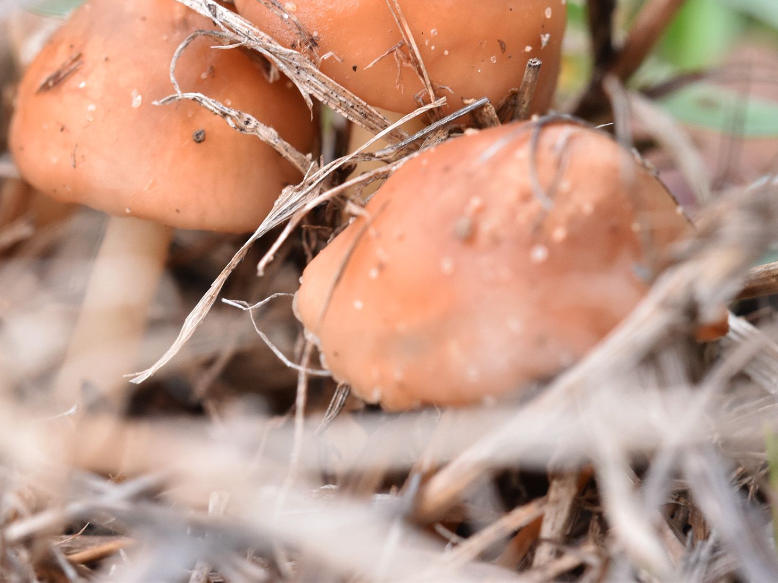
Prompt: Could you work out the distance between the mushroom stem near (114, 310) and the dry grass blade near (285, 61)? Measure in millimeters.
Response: 41 mm.

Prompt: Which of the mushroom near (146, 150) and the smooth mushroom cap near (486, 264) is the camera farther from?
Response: The mushroom.

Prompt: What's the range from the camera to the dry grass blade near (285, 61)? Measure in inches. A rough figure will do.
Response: 5 in.

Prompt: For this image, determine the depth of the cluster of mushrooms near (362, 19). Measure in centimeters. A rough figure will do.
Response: 12 cm.

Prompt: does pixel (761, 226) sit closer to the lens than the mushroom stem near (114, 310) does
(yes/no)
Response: Yes.

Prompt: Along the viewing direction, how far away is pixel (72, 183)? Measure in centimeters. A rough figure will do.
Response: 13 cm.

